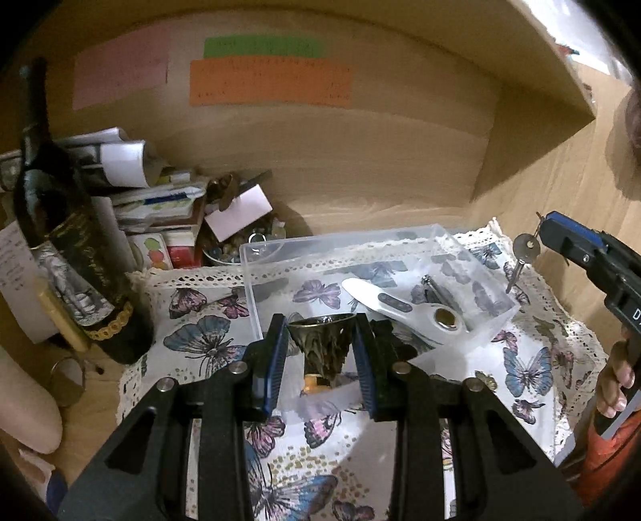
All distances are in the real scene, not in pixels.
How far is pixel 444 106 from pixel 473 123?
0.086m

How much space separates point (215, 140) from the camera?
263 millimetres

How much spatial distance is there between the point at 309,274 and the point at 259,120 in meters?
0.207

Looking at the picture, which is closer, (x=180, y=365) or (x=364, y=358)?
(x=364, y=358)

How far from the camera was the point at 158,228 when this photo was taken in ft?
0.643

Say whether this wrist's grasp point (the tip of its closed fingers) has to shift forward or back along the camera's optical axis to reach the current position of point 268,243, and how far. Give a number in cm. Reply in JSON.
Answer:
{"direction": "forward", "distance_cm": 10.8}

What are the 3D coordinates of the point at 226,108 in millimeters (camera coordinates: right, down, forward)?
(-114, -181, 242)

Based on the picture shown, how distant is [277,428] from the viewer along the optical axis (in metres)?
0.163

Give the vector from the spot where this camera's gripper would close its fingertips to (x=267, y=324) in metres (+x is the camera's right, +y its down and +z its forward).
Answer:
(-0.056, 0.034, 0.117)

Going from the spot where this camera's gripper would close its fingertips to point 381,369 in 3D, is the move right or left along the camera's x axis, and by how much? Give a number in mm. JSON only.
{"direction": "right", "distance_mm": 22}

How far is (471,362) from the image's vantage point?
22.2cm

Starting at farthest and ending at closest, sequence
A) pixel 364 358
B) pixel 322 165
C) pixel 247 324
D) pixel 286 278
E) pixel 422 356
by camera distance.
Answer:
pixel 322 165 → pixel 286 278 → pixel 247 324 → pixel 422 356 → pixel 364 358

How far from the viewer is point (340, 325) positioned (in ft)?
0.363

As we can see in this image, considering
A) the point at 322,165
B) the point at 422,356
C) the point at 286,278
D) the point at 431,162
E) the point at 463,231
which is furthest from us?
the point at 463,231

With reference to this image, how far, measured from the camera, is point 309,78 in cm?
24.6

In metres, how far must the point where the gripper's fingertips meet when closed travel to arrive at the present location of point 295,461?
0.125

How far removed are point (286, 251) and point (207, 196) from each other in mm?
114

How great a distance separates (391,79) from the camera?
0.881 feet

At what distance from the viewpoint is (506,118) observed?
0.312 metres

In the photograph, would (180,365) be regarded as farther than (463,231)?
No

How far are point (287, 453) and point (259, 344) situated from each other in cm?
13.0

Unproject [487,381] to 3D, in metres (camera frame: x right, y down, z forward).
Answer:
(0.187, 0.137, 0.202)

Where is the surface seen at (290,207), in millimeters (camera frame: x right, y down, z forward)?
(-44, -75, 357)

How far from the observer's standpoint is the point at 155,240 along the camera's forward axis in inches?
7.86

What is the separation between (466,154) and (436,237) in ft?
0.735

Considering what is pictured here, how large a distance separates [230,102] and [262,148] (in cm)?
7.7

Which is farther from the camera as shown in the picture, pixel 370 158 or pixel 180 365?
pixel 370 158
